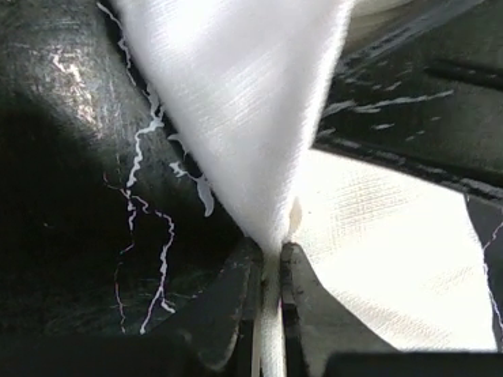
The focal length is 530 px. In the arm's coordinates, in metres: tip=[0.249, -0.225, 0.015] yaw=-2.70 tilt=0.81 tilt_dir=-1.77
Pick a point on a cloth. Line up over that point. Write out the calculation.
Cloth: pixel (242, 4)
Going straight down, the gripper lands at: (261, 248)
Offset right in the picture ~ -0.015 m
Offset up in the picture ~ 0.066 m
Picture right, in the arm's axes = (cos(yaw), sin(yaw)) = (cos(-2.70), sin(-2.70)) = (-0.904, -0.427)
Picture up, in the arm's axes = (-sin(yaw), cos(yaw)) = (0.427, -0.904)
Move = offset right * picture right + offset up * picture up = -0.015 * (-0.904, -0.427) + 0.066 * (0.427, -0.904) = (0.042, -0.053) m
Target = tip + move = (0.249, -0.225) + (0.042, -0.053) = (0.291, -0.278) m
Length of the move = sqrt(0.042**2 + (-0.053)**2) = 0.068 m
Already lined up (within 0.02 m)? 0.068 >= 0.02, so no
